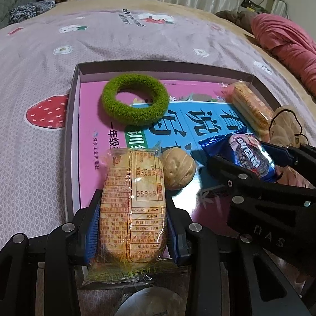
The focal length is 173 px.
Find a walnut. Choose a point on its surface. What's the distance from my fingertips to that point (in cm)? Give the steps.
Where the fingertips would meet: pixel (133, 194), depth ≈ 13.1 cm
Walnut: pixel (178, 168), depth ≈ 12.6 cm
Forward = object depth - fingertip depth = 12.6 - 13.1 = -0.5 cm
Right of the fingertips ≈ 3.4 cm
Down from the fingertips ≈ -2.1 cm
Straight-line distance = sqrt(forward^2 + right^2 + down^2) = sqrt((-0.5)^2 + 3.4^2 + (-2.1)^2) = 4.0 cm
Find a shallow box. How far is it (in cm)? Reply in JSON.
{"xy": [73, 115], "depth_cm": 15.8}
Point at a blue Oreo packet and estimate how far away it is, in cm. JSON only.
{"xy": [248, 154], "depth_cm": 13.5}
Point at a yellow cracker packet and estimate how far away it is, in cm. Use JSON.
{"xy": [134, 204], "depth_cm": 9.8}
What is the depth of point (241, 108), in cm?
20.4
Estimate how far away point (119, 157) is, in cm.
11.5
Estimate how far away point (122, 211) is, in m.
0.096
